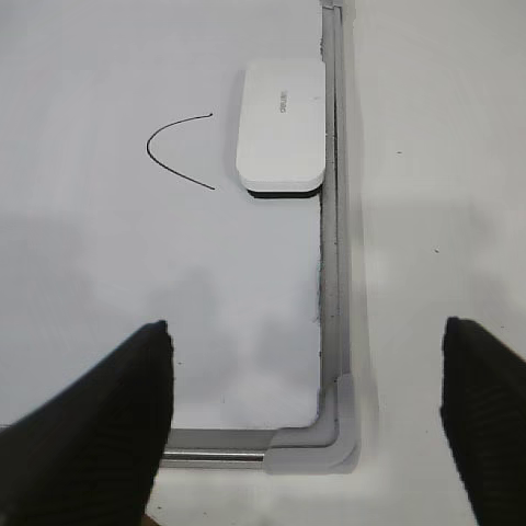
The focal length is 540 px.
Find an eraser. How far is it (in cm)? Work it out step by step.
Pixel: (279, 128)
Edge pixels: (238, 128), (327, 128)
Apparent span = 327 - 238 = 89 px
True span ~ 6.4 cm
Depth = focal length * true span / apparent span = 540 * 6.4 / 89 = 38.8 cm
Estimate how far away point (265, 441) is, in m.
0.283
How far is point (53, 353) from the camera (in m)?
0.315
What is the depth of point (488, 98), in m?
0.455
